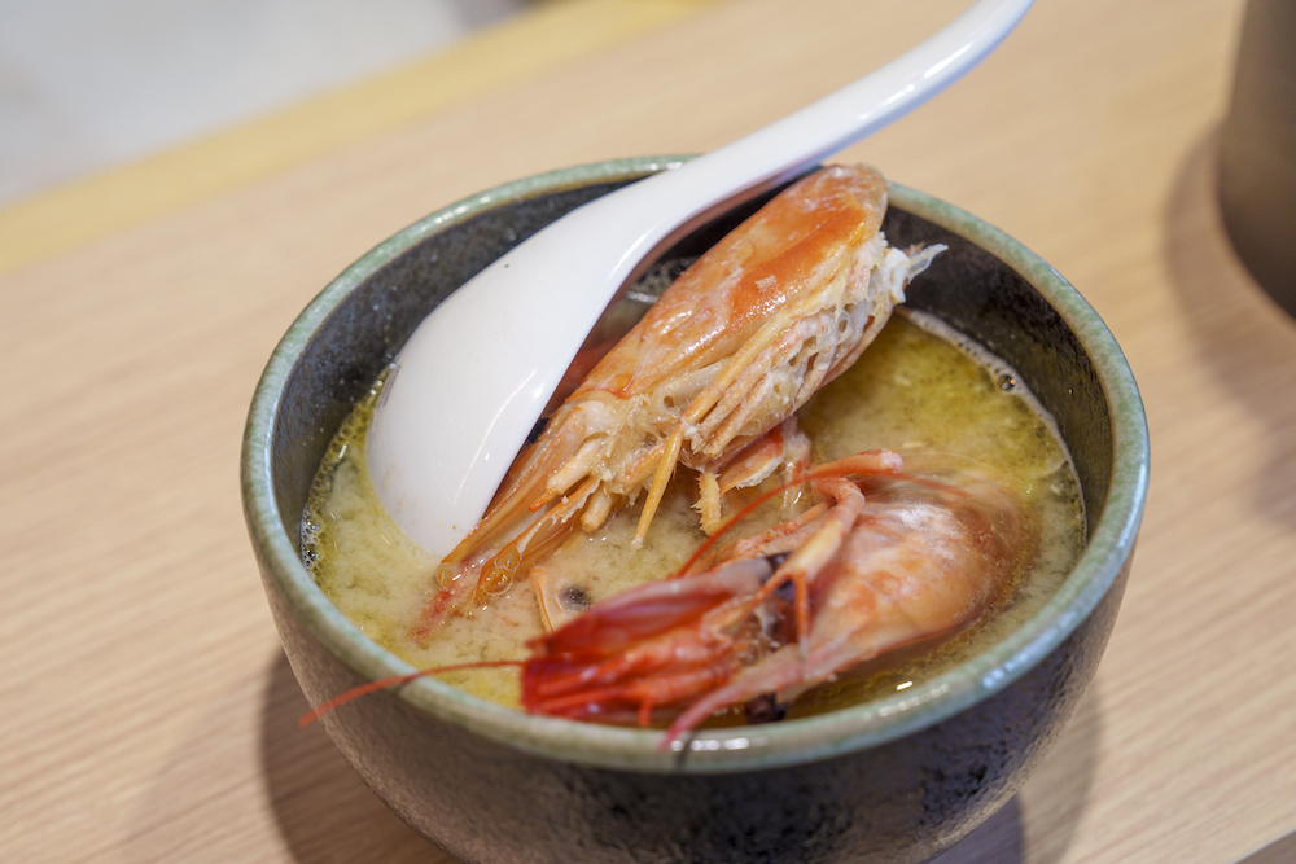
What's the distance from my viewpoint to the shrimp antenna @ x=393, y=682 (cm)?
21.3 centimetres

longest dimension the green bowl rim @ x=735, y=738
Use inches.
4.3 inches

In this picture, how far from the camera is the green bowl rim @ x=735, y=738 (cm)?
20.5 centimetres

